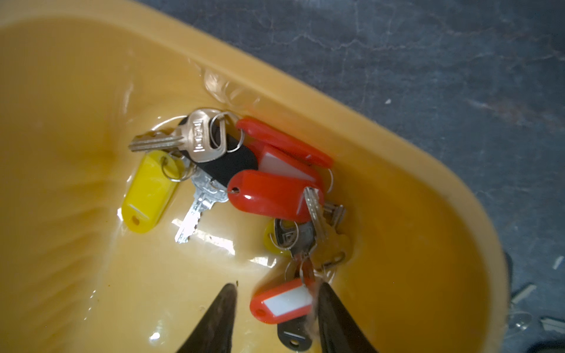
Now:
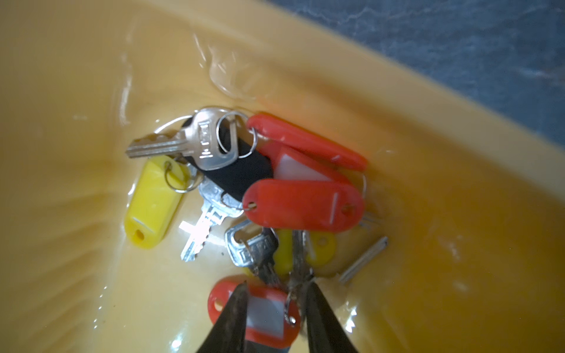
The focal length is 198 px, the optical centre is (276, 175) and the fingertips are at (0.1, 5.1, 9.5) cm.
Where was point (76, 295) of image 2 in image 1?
[73, 275]
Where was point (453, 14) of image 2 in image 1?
[422, 52]
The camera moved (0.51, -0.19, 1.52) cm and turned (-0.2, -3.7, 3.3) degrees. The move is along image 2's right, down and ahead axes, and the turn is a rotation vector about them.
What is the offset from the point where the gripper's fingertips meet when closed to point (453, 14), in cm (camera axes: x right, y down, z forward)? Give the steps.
Match in image 1: (422, 52)
Lens distortion: small
Corrected for the turn = (422, 52) rotated by (0.2, 3.7, -3.3) degrees = (435, 36)
Disparity in y = 36 - 14 = 22 px
Pixels from centre = 36 - 175 = -139 px
Depth = (focal length * move down - pixels from centre * move ahead) / disparity = (198 * (-0.19) - (-139) * 1.52) / 22 = (-37.62 - (-211.28)) / 22 = 173.66 / 22 = 7.9 cm
Right of the camera: about 7.0 cm
Down from the camera: about -6.0 cm
Offset = (right, down, depth) - fingertips = (7.0, -6.0, 7.9) - (0.1, 5.1, 9.5) = (6.9, -11.1, -1.6) cm
Between the fingers? no
